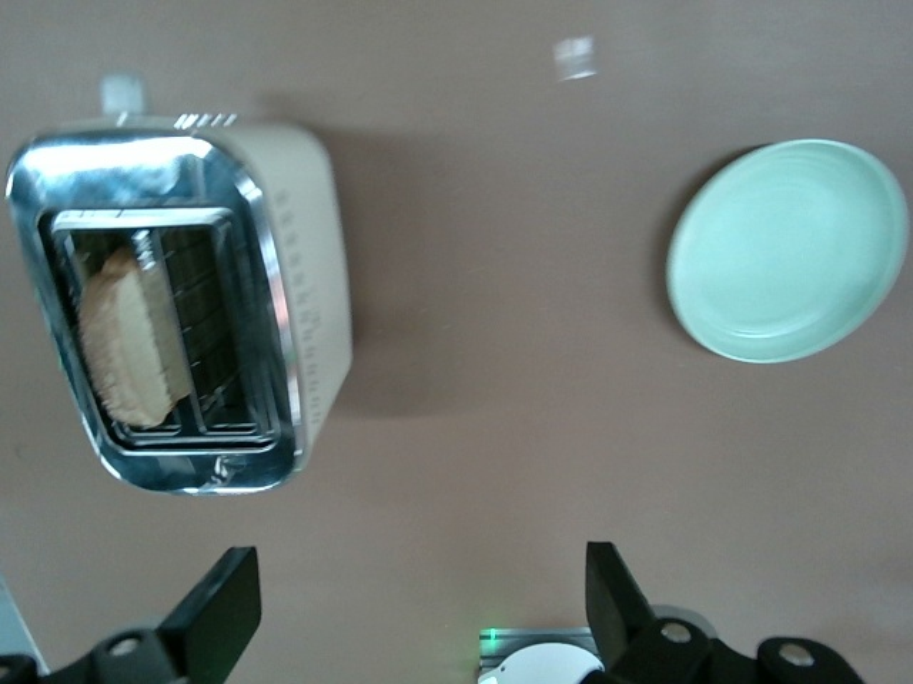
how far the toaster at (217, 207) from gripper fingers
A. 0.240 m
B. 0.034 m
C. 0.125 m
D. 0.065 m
A
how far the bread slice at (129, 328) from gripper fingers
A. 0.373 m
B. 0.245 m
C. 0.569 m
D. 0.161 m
B
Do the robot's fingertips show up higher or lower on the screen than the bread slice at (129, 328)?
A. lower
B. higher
A
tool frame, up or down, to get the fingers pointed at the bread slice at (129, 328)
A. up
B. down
A
